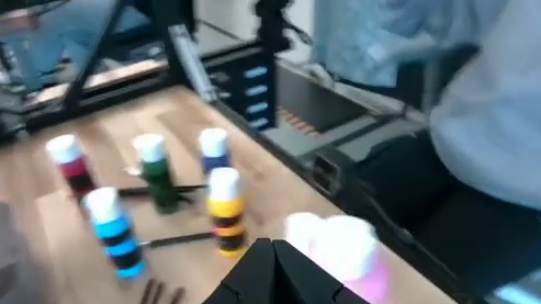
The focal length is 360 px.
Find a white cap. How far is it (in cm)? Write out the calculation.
Location: (148, 142)
Opposite edges: (134, 148), (162, 148)
Apparent span = 162 - 134 = 28 px
Actual span ≈ 3.1 cm
Depth = focal length * actual span / apparent span = 360 * 3.1 / 28 = 39.9 cm
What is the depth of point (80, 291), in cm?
36.8
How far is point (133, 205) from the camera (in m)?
0.461
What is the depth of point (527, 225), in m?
0.632
